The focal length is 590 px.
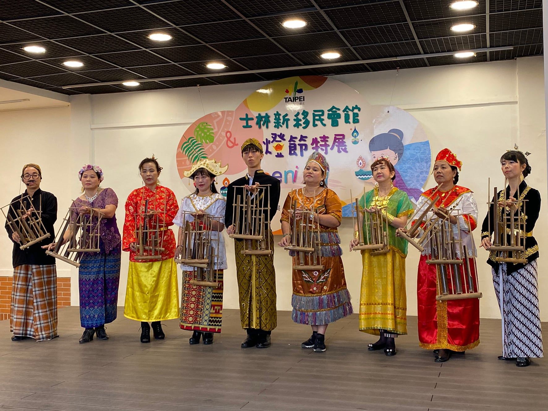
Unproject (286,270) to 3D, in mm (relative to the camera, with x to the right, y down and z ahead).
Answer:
(154, 778, 7078)

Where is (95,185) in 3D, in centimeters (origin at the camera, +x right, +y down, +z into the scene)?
(-162, -18, 537)

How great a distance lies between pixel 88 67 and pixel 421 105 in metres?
3.72

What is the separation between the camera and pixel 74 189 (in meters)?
7.89

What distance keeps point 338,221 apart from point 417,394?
1628 millimetres

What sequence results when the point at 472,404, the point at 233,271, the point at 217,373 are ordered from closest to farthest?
the point at 472,404 → the point at 217,373 → the point at 233,271

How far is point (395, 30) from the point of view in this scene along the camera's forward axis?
5.36 metres

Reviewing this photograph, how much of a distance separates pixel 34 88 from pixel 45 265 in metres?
2.93

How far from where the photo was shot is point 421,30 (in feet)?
17.5

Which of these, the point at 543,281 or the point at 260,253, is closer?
the point at 260,253

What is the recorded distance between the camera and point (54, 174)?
8109 mm

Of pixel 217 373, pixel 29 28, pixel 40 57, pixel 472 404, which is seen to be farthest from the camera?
pixel 40 57

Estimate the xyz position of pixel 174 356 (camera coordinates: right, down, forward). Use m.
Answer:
(-0.79, 1.20, 4.72)

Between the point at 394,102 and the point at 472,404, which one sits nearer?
the point at 472,404

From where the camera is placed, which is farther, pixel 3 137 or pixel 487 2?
pixel 3 137

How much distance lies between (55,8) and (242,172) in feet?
9.90

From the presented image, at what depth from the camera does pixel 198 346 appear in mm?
5098

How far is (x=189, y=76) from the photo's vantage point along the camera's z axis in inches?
274

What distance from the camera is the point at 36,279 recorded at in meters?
5.45

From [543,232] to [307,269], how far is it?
291 cm

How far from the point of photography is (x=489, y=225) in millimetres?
4371

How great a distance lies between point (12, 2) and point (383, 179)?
126 inches

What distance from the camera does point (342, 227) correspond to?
6.82 metres
